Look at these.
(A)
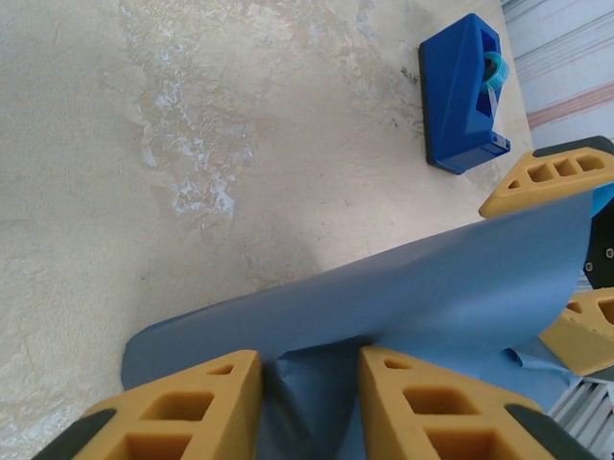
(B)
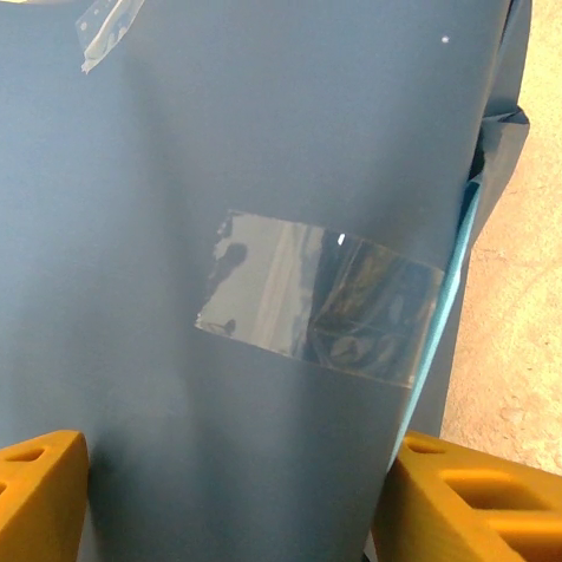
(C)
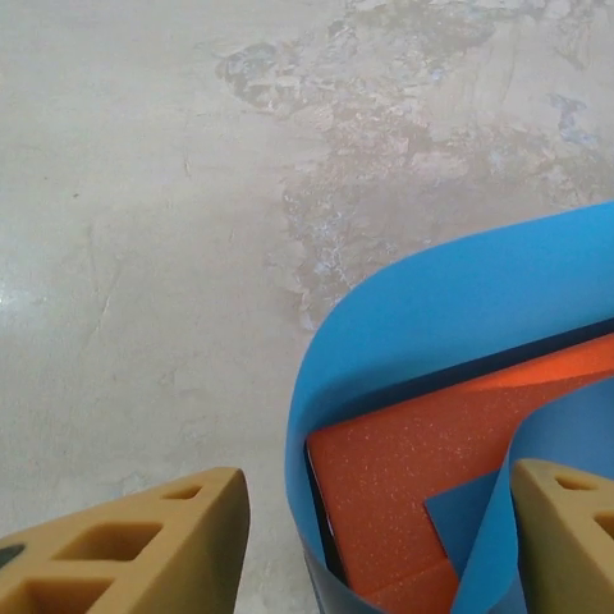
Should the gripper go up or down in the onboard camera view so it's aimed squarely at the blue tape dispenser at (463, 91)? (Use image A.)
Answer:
up
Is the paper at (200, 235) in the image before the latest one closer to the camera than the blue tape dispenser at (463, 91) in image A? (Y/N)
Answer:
Y
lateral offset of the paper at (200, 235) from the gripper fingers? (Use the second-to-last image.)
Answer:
0.005m left
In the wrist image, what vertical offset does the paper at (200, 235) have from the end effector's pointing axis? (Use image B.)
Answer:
0.040m up
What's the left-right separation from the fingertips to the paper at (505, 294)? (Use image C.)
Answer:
0.035m right
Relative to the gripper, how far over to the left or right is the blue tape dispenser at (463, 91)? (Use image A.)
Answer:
0.162m right
